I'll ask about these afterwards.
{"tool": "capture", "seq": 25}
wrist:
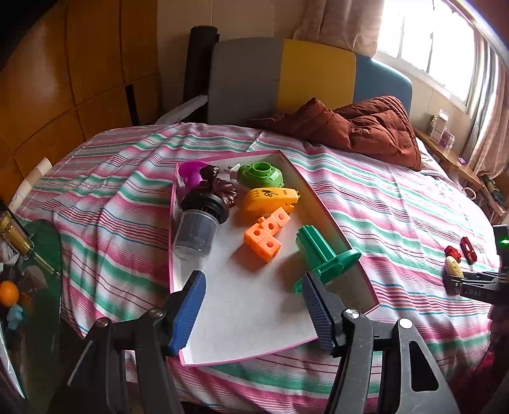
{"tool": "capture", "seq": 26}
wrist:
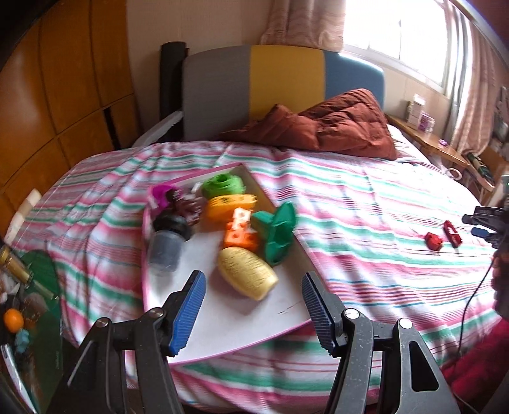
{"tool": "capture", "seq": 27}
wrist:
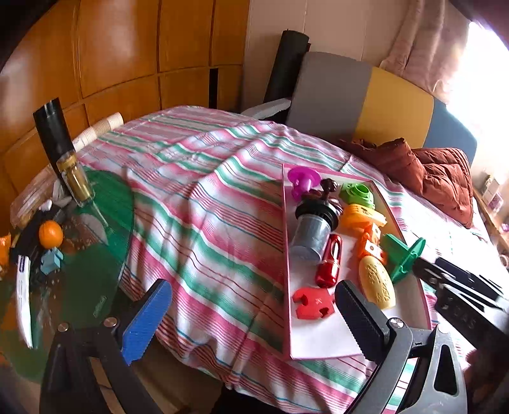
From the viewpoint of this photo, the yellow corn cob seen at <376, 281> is 18.3 cm away.
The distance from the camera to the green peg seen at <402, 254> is 19.4 cm.
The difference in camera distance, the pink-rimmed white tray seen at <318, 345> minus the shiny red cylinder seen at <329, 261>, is -4.3 cm.
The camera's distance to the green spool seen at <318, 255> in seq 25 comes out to 18.2 cm.
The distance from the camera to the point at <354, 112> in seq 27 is 78.4 cm.
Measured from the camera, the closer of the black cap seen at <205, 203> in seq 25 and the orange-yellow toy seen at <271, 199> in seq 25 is the black cap.
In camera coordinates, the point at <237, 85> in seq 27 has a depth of 116.1 cm.
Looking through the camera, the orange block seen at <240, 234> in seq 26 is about 24.7 cm away.
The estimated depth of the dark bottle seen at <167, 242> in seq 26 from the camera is 21.5 cm.
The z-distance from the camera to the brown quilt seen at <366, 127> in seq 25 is 43.2 cm.
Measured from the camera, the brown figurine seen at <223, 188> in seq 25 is 24.8 cm away.
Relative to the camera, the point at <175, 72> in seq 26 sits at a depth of 81.3 cm.
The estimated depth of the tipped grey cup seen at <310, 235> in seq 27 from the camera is 20.4 cm.
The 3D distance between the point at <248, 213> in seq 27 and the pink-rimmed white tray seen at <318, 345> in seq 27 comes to 19.8 cm.
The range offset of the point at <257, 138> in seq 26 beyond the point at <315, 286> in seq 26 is 37.0 cm.
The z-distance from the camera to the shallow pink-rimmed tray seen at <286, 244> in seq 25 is 23.4 cm.
